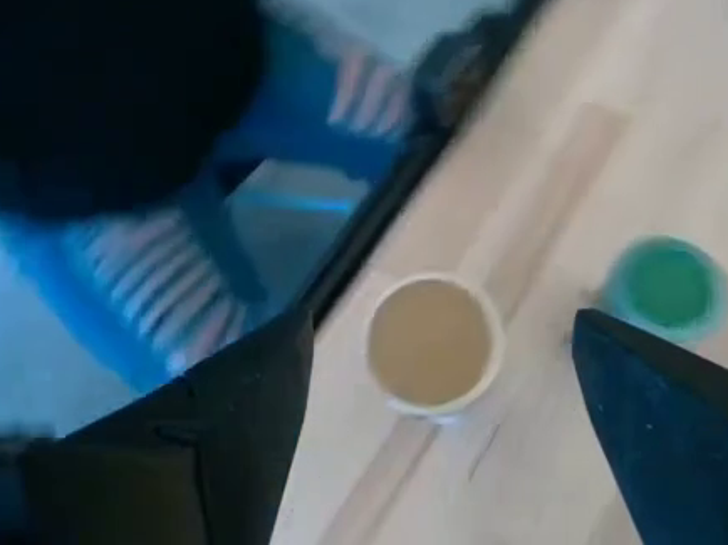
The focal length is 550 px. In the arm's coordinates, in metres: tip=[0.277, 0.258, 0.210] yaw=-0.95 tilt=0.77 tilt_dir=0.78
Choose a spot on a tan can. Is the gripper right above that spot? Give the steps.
Tan can: pixel (435, 341)
Going straight down, the gripper lands at: (470, 400)
Error right in the picture ≈ -0.013 m
Error up in the picture ≈ 0.024 m
Picture right, in the arm's axes = (cos(yaw), sin(yaw)) = (cos(-0.95), sin(-0.95)) = (0.582, -0.813)
Picture up, in the arm's axes = (-sin(yaw), cos(yaw)) = (0.813, 0.582)
Move = error right · picture right + error up · picture up = -0.013 · (0.582, -0.813) + 0.024 · (0.813, 0.582) = (0.012, 0.025) m
Target = tip + move = (0.277, 0.258) + (0.012, 0.025) = (0.289, 0.283) m
Distance to move = √(0.012² + 0.025²) = 0.028 m
Lined up (within 0.02 m)? 0.028 ≥ 0.02, so no
